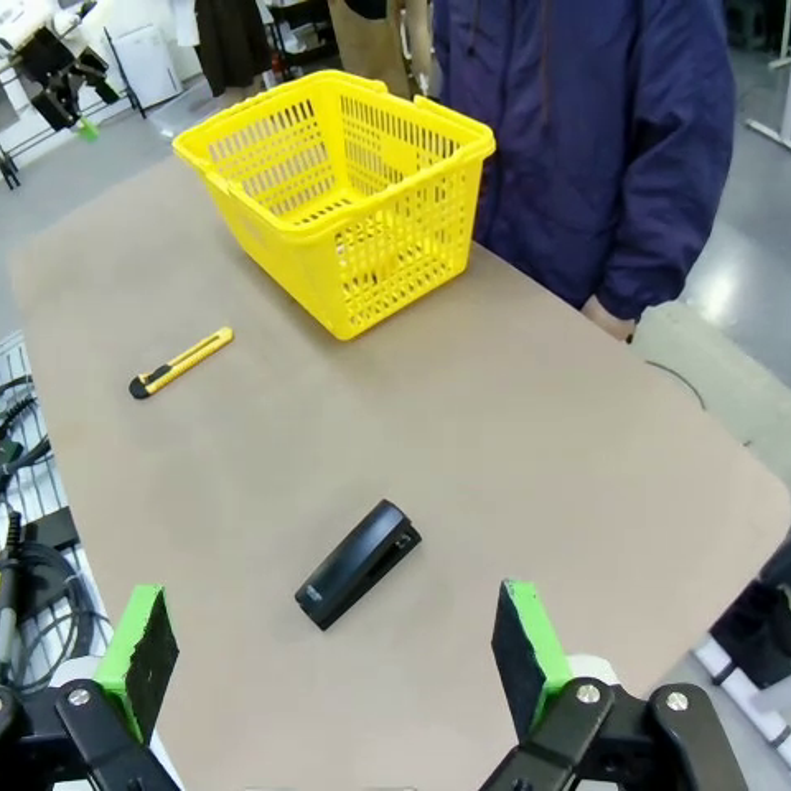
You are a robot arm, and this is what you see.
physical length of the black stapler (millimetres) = 113
